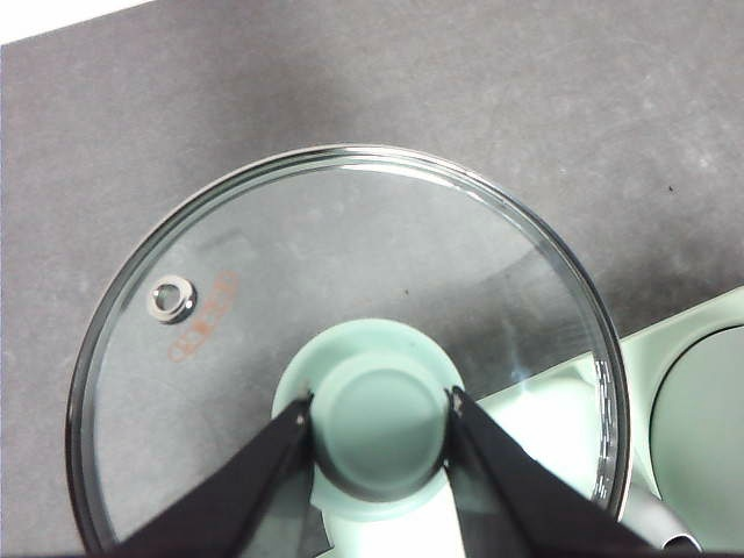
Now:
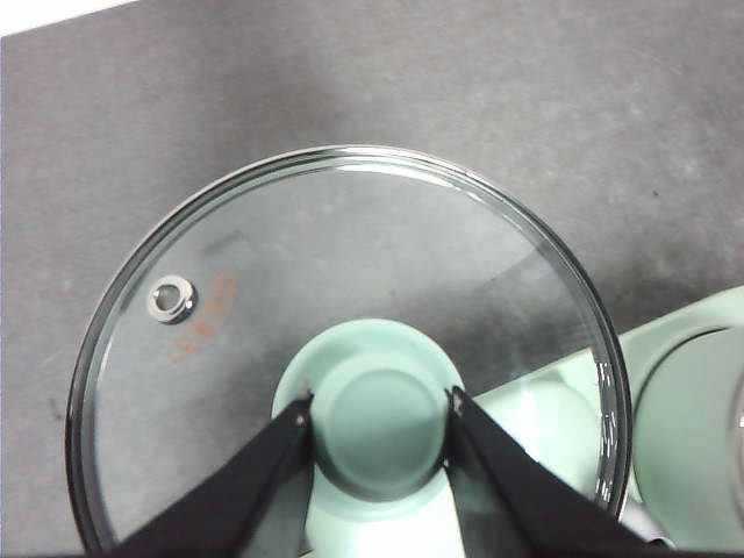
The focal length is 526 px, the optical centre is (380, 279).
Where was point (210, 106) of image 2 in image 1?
[223, 106]
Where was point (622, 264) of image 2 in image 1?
[637, 260]
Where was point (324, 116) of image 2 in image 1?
[336, 115]
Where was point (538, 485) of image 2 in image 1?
on the gripper
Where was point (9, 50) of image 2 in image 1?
[24, 53]
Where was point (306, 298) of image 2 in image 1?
[319, 296]
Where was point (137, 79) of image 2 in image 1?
[150, 81]
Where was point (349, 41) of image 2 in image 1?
[360, 39]
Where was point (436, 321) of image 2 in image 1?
[450, 319]
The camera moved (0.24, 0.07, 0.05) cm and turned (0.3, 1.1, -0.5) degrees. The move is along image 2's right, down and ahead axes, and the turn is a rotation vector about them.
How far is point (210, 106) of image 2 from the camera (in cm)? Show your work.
Match in image 1: (223, 106)
Lens distortion: small
With the camera's turn undone = (223, 106) rotated by (-0.3, -1.1, 0.5) degrees = (214, 107)
Disparity in x = 214 − 210 = 4 px, too small to triangulate
Depth ≈ 40.1 cm
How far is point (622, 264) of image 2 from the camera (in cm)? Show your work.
Match in image 1: (637, 260)
Lens distortion: small
With the camera's turn undone = (637, 260) rotated by (-0.3, -1.1, 0.5) degrees = (625, 265)
Disparity in x = 625 − 622 = 3 px, too small to triangulate
Depth ≈ 40.1 cm
